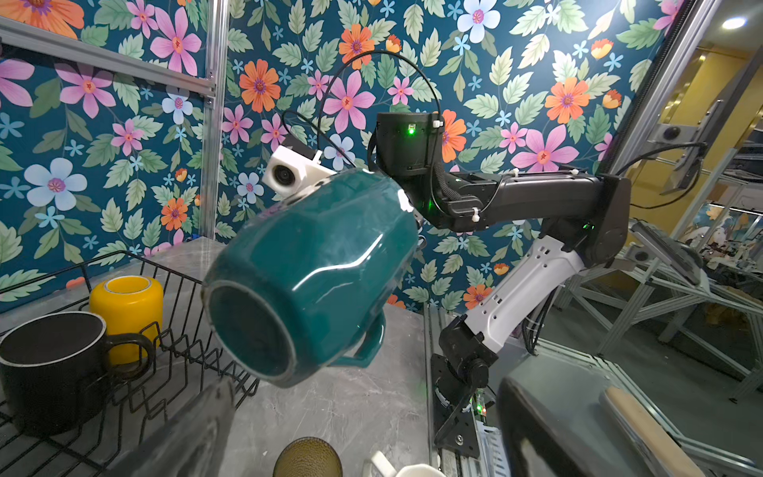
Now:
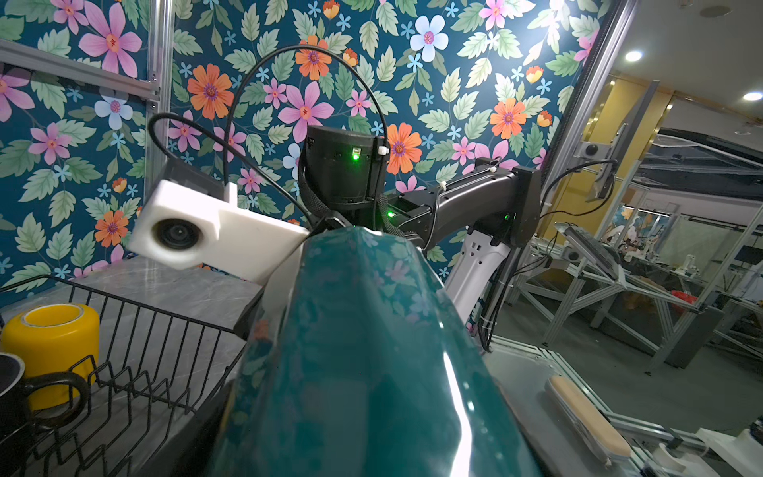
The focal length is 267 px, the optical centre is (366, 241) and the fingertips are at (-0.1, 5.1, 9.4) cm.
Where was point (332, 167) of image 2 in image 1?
[393, 142]
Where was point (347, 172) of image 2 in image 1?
[404, 144]
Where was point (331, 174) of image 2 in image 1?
[393, 147]
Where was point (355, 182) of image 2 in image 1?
[412, 152]
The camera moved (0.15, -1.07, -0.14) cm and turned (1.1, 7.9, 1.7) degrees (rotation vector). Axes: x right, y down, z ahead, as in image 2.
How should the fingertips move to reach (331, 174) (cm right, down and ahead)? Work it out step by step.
Same point in image 1: (393, 147)
Lens distortion: small, but non-square pixels can throw off triangulation
Depth by eye ≈ 21.9 cm
Right of the camera ≈ -2.9 cm
Down from the camera ≈ -5.2 cm
From the fingertips = (right, down, depth) - fingertips = (-2.9, -5.2, 21.9) - (-0.1, 5.1, 9.4) = (-2.8, -10.3, 12.5) cm
If I closed now, would that point be between the fingertips? no
